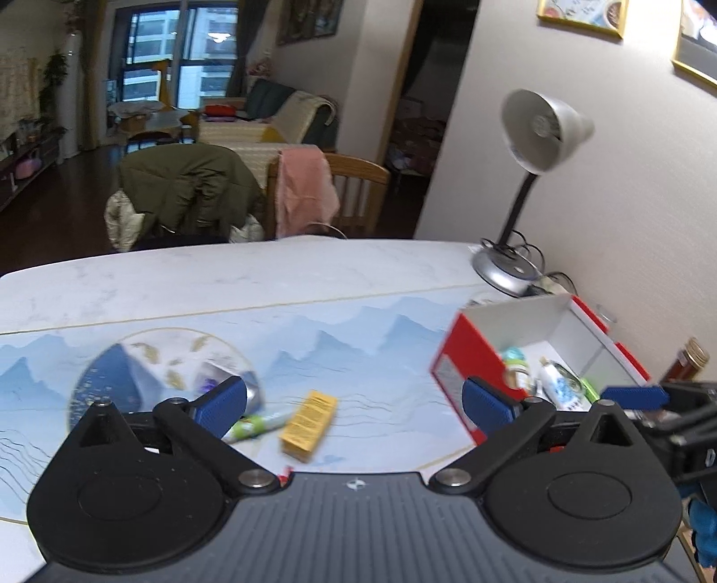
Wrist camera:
Query: From this vantage point, how far off is the point at [141, 489]? (in cm)
Result: 4.8
Query: the depth at the point at [163, 306]? (in cm)
Result: 43.4
Query: Can you measure the point at [286, 249] to the point at [141, 489]? (in cm)
Result: 58.8
